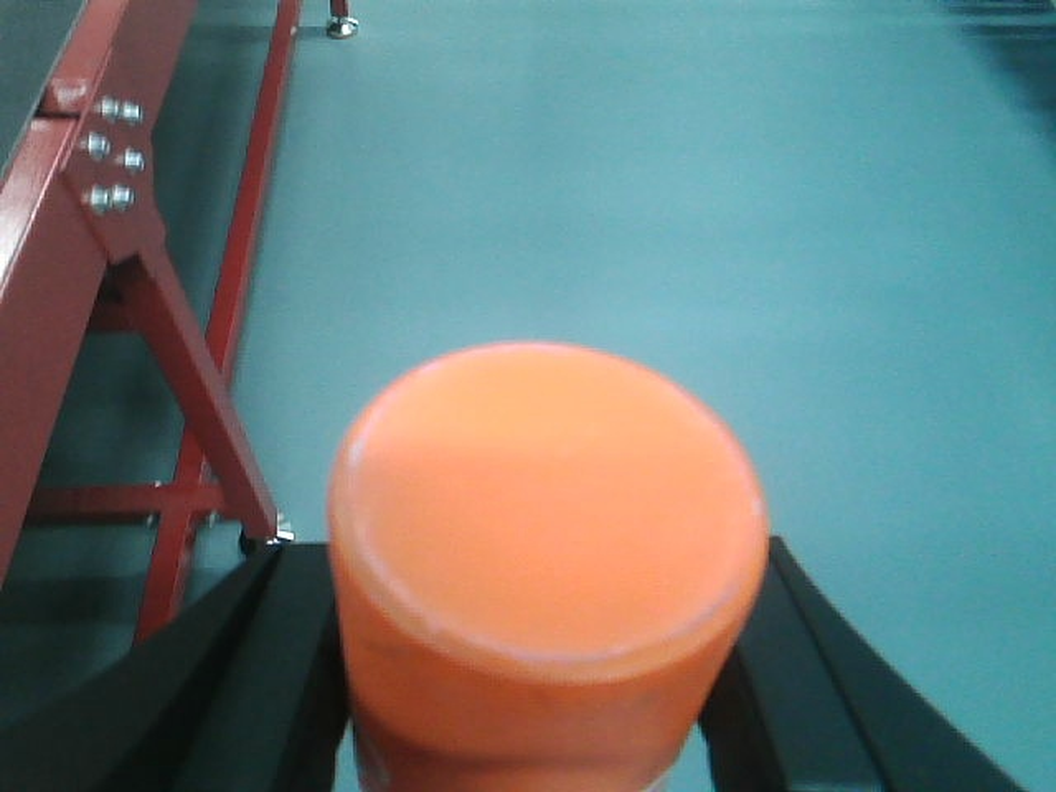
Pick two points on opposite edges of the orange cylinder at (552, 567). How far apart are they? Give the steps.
True span: about 5.0 cm
Opposite edges: (332, 567), (766, 567)
Apparent span = 766 - 332 = 434 px
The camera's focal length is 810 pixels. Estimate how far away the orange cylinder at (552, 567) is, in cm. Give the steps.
Depth = focal length * true span / apparent span = 810 * 5.0 / 434 = 9.3 cm
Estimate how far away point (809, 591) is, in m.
0.127
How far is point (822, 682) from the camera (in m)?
0.098
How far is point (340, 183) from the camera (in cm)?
168.6
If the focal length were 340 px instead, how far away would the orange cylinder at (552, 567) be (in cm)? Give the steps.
Depth = focal length * true span / apparent span = 340 * 5.0 / 434 = 3.9 cm
